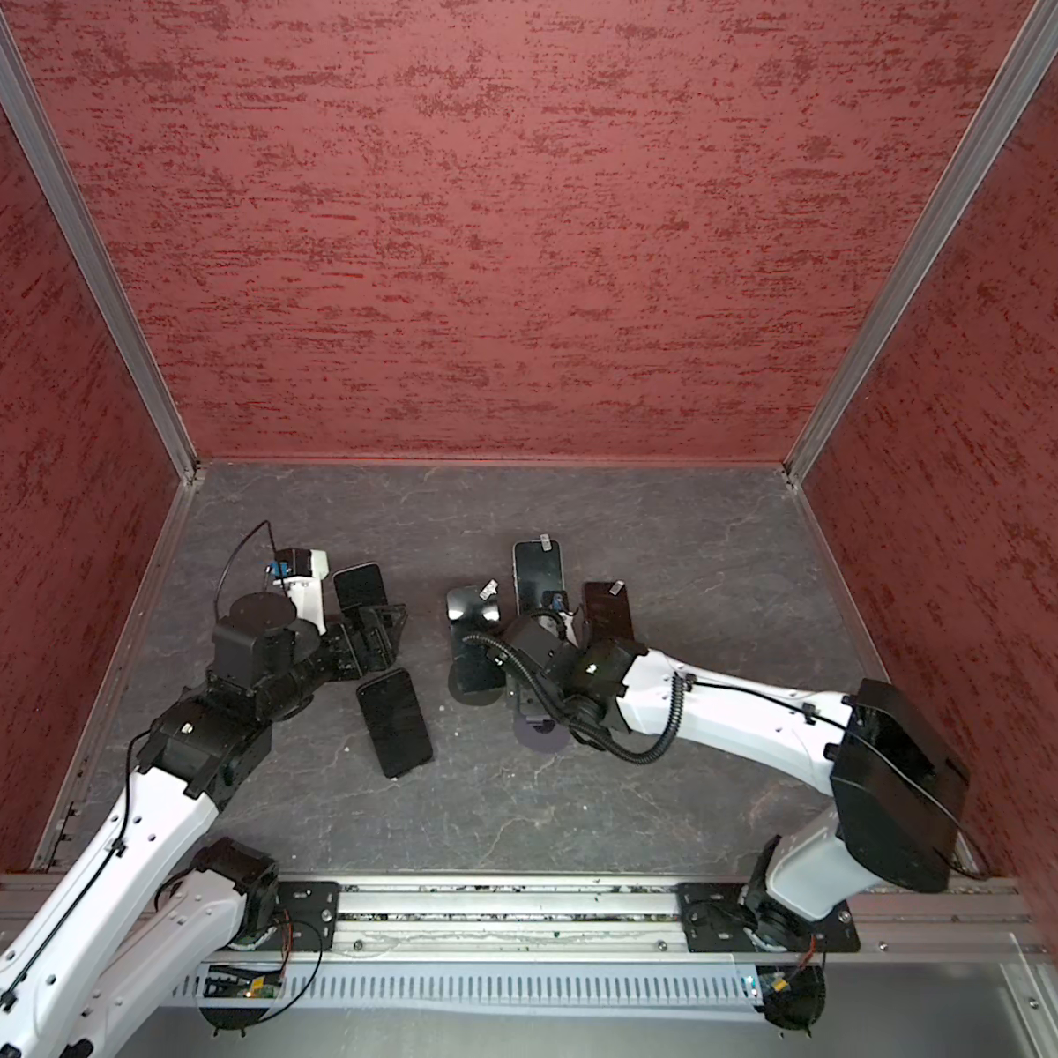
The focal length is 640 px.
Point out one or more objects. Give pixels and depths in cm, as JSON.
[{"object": "black phone", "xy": [353, 587], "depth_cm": 91.2}, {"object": "white slotted cable duct", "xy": [252, 991], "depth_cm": 72.9}, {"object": "aluminium front rail", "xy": [374, 914], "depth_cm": 77.0}, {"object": "dark round centre stand", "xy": [479, 698], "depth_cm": 92.4}]
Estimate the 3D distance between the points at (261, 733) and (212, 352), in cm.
75.5
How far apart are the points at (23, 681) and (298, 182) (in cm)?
74.2
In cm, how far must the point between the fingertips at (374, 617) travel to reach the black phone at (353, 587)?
16.8
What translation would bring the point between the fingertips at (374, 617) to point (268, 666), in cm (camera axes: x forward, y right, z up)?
-19.4, -6.5, -1.5
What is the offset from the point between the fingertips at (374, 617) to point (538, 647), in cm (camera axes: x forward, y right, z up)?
-9.1, 18.3, -1.8
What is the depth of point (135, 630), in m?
1.050
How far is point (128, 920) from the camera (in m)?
0.458
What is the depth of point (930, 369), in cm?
92.7
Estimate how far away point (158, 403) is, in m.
1.131
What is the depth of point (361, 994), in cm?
71.5
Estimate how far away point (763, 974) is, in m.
0.732
